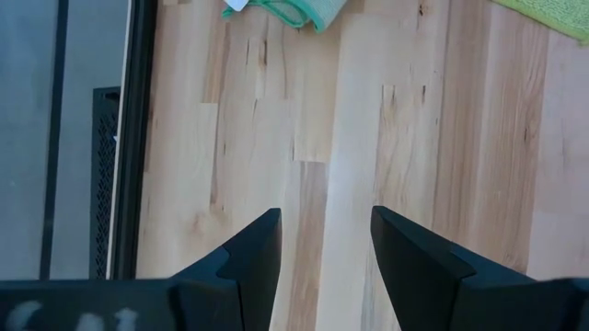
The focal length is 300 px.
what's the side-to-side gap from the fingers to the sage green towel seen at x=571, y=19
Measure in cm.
21.4 right
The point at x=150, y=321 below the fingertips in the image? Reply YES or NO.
YES.
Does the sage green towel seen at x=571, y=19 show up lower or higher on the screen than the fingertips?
Higher.
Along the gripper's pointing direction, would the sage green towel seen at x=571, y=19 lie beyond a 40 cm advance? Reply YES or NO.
NO.
